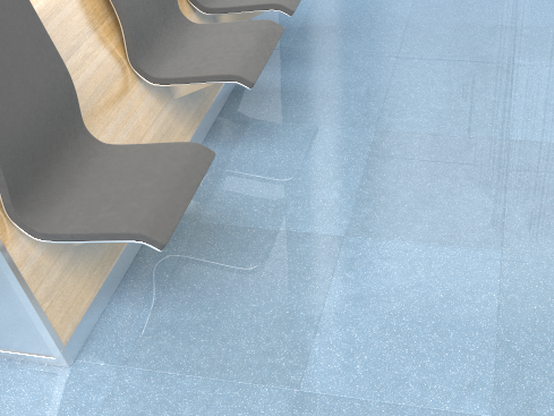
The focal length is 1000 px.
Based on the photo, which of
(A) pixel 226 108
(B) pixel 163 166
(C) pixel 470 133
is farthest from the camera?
(A) pixel 226 108

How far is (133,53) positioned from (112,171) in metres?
0.66

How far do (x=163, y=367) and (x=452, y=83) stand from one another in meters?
2.01

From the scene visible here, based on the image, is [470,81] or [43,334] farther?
[470,81]

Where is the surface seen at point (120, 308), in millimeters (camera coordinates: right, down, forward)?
(-462, 298, 2951)

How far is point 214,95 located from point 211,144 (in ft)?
1.00

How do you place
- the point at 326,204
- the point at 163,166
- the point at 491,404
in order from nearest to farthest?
the point at 491,404 → the point at 163,166 → the point at 326,204

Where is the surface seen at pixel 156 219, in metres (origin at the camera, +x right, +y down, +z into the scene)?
(-0.31, 0.03, 2.61)

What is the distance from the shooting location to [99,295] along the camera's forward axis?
9.65 ft

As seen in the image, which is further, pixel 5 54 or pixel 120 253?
pixel 120 253

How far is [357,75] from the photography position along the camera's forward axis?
14.0ft

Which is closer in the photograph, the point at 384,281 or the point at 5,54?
the point at 5,54

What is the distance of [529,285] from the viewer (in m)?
2.99

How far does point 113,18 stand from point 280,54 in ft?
4.06

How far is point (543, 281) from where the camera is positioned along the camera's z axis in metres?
3.00

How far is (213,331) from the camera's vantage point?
2850mm

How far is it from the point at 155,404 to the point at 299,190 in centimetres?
112

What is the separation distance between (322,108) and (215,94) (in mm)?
430

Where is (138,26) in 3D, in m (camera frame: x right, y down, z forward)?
(-0.47, -0.62, 3.40)

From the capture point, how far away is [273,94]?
13.6ft

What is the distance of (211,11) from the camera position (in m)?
3.95

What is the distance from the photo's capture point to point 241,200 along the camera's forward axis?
136 inches

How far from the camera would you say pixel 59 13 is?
10.1 feet
